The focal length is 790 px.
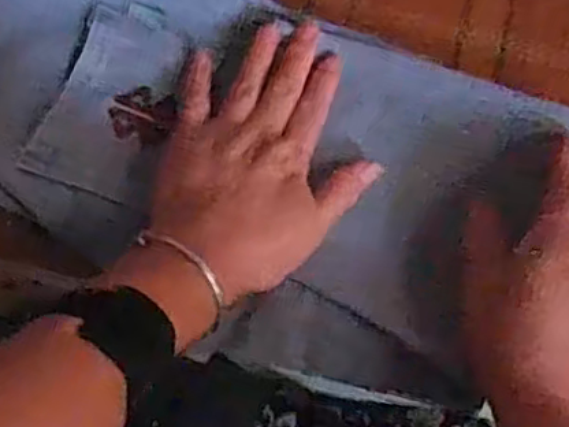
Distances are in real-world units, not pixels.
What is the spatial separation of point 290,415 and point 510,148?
0.20 meters

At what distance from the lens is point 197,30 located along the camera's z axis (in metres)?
0.49

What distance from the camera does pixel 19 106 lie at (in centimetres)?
45.9

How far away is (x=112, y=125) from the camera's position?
18.56 inches

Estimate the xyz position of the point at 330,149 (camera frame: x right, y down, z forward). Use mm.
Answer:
(26, -39, 486)

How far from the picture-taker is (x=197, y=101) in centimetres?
47.5

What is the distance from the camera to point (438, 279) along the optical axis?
46.3 cm

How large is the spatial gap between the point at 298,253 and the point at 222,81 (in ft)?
0.39

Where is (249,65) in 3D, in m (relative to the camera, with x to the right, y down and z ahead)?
(-0.022, -0.091, 0.487)

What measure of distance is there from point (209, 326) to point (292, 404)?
0.332 ft

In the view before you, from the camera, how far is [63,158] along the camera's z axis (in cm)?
45.8

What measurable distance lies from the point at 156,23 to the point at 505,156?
0.742 ft

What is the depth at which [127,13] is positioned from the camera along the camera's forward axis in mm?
490

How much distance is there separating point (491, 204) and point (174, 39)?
0.21m

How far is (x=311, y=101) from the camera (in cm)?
48.2

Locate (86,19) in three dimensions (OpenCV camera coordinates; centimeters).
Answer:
(-12.4, -12.1, 48.3)

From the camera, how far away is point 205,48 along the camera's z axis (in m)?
0.49

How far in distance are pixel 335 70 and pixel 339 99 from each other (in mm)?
18
